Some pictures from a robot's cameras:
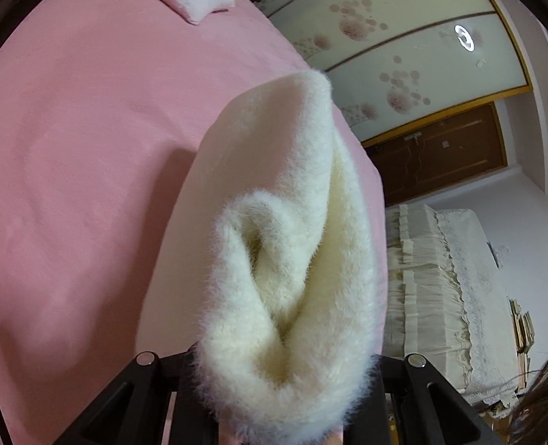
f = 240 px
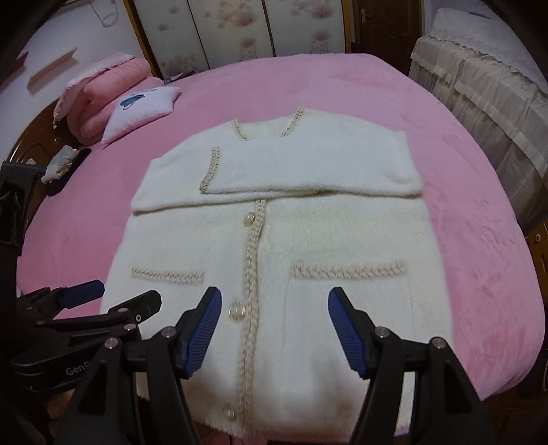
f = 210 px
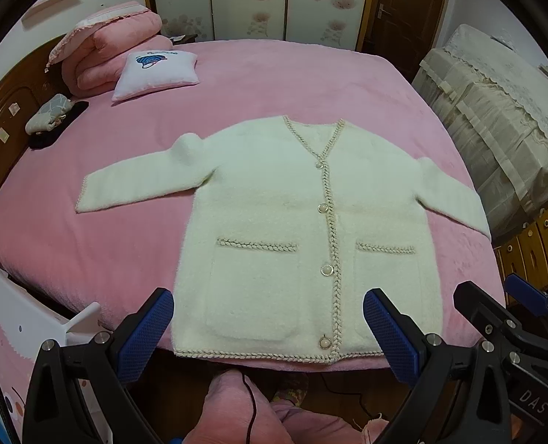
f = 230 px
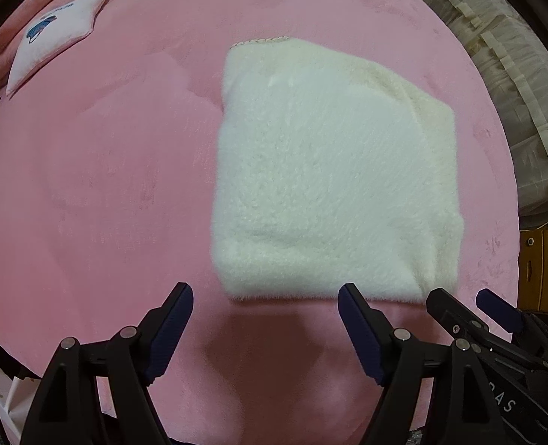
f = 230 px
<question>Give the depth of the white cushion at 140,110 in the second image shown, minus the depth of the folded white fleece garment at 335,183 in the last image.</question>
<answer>0.38 metres</answer>
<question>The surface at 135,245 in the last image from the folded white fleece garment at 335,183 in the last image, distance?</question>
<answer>0.21 metres</answer>
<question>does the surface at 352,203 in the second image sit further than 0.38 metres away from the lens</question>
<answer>no</answer>
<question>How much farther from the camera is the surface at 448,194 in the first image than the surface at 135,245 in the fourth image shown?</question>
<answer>1.79 metres</answer>
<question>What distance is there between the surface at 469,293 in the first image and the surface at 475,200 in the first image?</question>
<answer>1.40 metres</answer>
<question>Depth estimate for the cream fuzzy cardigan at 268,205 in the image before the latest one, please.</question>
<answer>0.47 metres</answer>
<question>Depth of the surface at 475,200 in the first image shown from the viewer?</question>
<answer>1.71 metres</answer>
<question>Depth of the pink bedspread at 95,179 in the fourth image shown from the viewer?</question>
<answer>0.22 metres</answer>
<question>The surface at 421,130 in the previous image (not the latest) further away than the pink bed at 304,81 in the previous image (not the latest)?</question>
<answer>no</answer>
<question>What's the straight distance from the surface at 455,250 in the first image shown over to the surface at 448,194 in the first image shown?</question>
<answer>1.22 metres</answer>
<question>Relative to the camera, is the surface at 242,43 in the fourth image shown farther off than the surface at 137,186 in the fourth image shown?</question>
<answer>yes</answer>
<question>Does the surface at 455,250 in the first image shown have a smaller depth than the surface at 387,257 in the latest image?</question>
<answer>no</answer>
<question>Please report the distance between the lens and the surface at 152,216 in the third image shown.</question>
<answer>0.45 metres</answer>
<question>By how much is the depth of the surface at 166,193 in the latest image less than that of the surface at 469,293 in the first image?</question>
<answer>0.69 metres</answer>
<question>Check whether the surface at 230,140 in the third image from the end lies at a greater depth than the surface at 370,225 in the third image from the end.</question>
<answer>yes</answer>
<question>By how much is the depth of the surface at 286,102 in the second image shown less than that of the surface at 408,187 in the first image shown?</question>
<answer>1.79 metres</answer>
